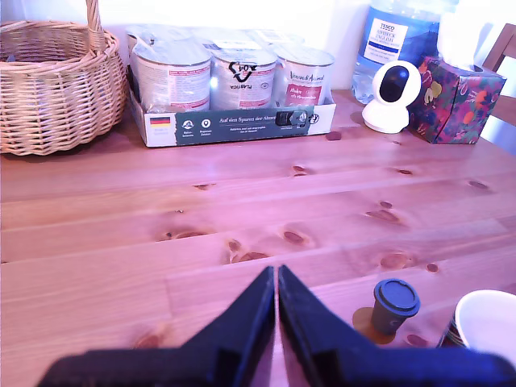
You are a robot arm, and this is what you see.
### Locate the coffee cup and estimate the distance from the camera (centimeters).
488,321, 27.8 cm

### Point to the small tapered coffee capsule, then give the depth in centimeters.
393,306, 29.5 cm

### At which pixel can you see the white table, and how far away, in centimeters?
I don't see a white table.

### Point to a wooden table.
241,201

